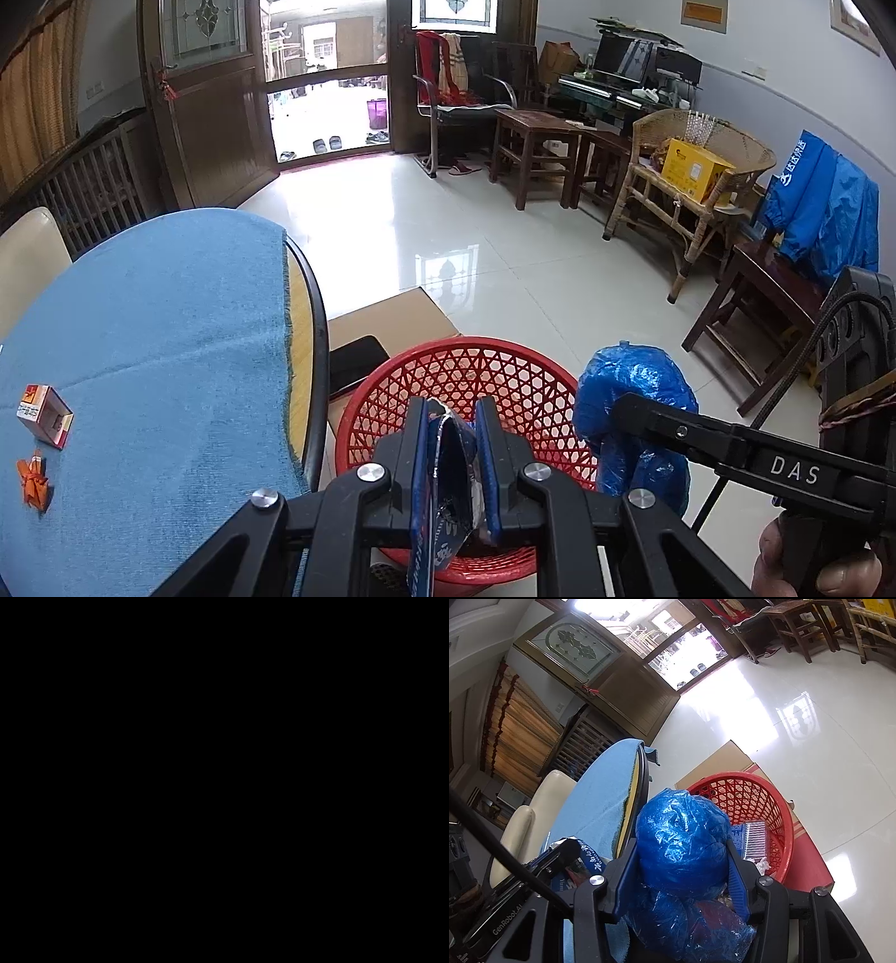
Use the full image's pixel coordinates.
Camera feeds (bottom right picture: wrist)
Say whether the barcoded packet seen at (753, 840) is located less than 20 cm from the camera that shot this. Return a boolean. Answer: False
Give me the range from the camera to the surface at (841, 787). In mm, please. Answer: 580 mm.
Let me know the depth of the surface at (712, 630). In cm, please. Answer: 187.8 cm.
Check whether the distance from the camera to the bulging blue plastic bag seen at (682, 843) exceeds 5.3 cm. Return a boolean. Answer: True
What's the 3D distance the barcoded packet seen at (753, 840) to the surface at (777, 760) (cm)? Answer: 77.4 cm.
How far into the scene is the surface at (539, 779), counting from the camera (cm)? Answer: 349.1 cm.
